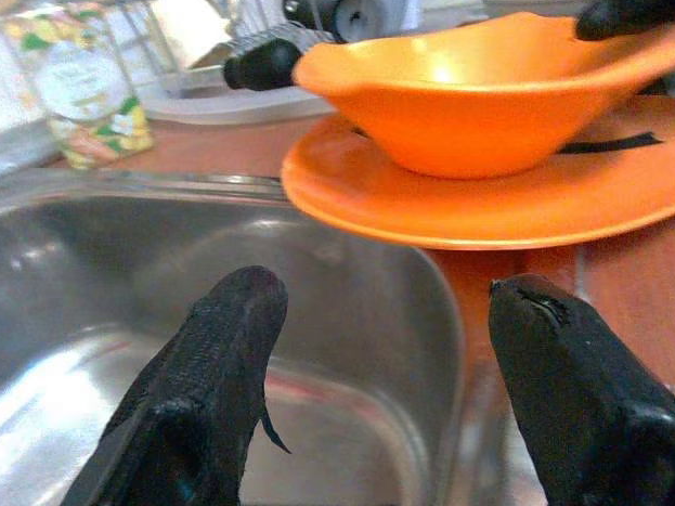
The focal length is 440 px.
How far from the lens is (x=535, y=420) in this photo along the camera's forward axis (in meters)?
0.078

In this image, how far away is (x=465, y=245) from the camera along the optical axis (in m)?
0.151

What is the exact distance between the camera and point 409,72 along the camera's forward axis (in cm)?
29.4

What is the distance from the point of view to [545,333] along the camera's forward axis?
0.075m

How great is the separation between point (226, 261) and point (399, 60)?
0.179m

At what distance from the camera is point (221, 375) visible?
0.064 metres

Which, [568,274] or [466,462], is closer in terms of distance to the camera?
[466,462]

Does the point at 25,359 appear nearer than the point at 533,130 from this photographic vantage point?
No

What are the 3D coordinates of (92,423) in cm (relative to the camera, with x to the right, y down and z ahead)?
(-19.3, 13.4, 34.6)

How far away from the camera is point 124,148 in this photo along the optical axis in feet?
1.276

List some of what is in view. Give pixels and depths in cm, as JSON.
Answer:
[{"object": "plate", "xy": [481, 200], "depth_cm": 20.0}]

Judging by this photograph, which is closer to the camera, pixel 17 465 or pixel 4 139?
pixel 17 465

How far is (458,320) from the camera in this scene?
160 millimetres

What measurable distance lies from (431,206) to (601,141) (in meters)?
0.118

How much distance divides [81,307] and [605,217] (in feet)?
1.278

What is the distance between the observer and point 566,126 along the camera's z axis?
0.168 meters

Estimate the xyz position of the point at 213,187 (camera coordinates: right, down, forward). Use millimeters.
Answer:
(-83, -43, 297)

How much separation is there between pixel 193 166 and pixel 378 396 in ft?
0.740
